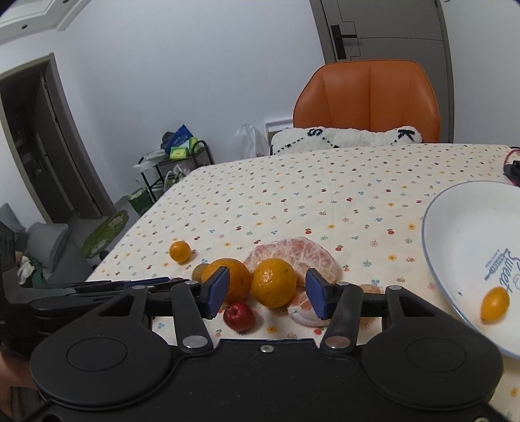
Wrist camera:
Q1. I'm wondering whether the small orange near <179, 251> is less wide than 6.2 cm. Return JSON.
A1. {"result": true}

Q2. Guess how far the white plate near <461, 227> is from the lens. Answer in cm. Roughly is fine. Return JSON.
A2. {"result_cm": 18}

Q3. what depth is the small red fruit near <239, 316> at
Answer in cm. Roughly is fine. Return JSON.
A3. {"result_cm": 18}

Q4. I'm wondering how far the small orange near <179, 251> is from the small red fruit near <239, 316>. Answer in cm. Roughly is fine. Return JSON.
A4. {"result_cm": 12}

